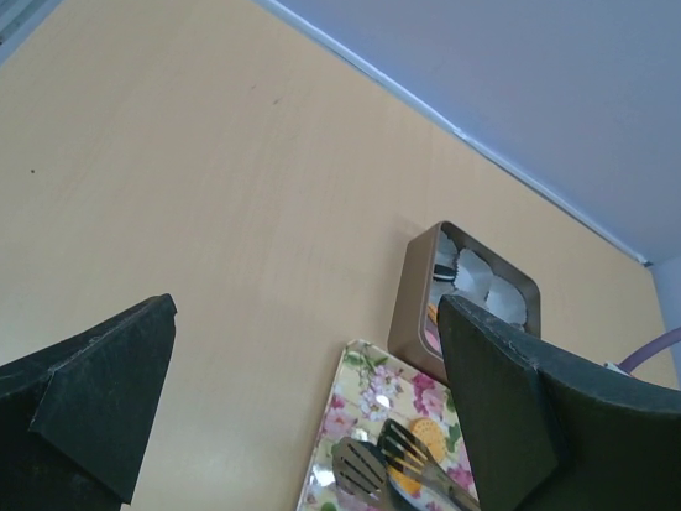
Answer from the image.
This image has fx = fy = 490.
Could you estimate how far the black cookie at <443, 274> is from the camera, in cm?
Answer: 60.2 cm
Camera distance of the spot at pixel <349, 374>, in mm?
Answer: 497 mm
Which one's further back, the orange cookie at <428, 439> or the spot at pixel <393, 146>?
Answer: the spot at pixel <393, 146>
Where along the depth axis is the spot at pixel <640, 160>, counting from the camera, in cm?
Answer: 84.5 cm
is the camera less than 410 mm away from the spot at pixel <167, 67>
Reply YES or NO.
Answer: NO
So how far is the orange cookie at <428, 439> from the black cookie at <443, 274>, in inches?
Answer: 7.8 in
